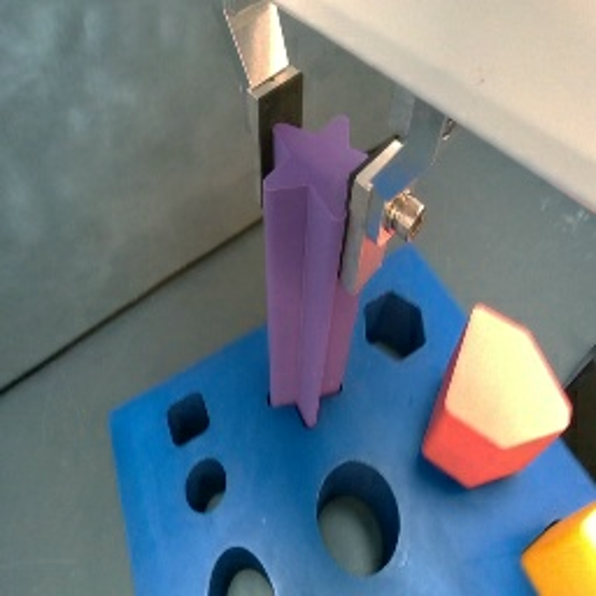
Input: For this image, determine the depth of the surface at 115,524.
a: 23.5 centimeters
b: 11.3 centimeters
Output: a: 23.5 centimeters
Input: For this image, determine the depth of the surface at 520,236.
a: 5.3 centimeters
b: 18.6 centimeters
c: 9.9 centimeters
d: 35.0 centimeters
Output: d: 35.0 centimeters
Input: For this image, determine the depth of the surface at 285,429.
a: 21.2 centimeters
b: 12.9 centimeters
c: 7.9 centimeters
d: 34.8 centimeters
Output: a: 21.2 centimeters
